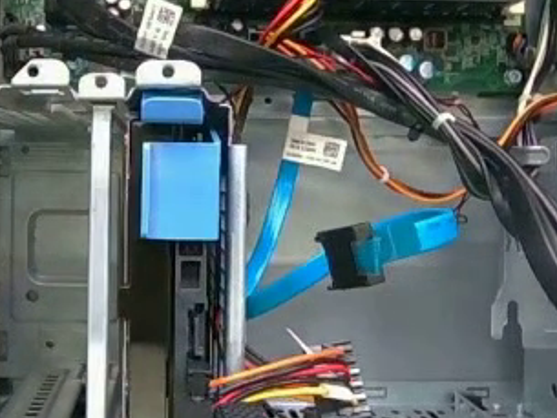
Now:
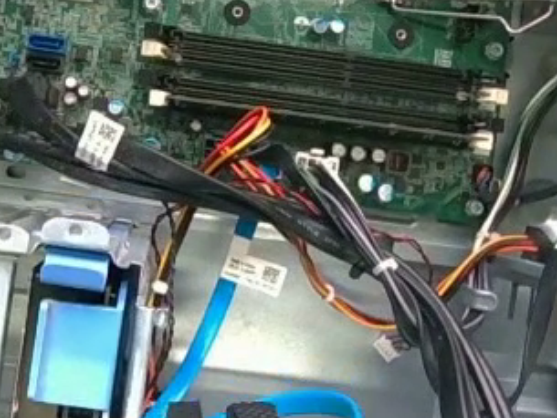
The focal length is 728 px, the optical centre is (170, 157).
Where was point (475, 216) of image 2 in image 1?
[515, 84]
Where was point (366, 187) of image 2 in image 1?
[407, 66]
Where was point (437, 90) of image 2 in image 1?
out of view
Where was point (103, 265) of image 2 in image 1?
[198, 101]
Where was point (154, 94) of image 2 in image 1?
out of view
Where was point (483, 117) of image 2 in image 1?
out of view
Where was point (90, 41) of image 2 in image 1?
out of view
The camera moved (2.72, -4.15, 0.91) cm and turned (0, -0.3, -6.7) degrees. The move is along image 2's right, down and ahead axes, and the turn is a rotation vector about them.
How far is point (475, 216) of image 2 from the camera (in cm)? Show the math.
In image 1: (515, 84)
Lens distortion: small
Without the rotation = (515, 84) rotated by (0, 0.3, 6.7) degrees = (526, 125)
Parallax in y = 125 - 216 = -91 px
Pixels from centre = 125 - 157 = -32 px
Depth = (focal length × move down - pixels from centre × move ahead) / parallax = (728 × (-4.15) - (-32) × 0.91) / (-91) = (-3021.2 - (-29.12)) / (-91) = -2992.08 / (-91) = 32.9 cm
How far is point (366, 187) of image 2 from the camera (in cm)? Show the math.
In image 1: (407, 66)
Lens distortion: small
Without the rotation = (407, 66) rotated by (0, 0.3, 6.7) degrees = (420, 94)
Parallax in y = 94 - 187 = -93 px
Pixels from centre = 94 - 157 = -63 px
Depth = (focal length × move down - pixels from centre × move ahead) / parallax = (728 × (-4.15) - (-63) × 0.91) / (-93) = (-3021.2 - (-57.33)) / (-93) = -2963.87 / (-93) = 31.9 cm
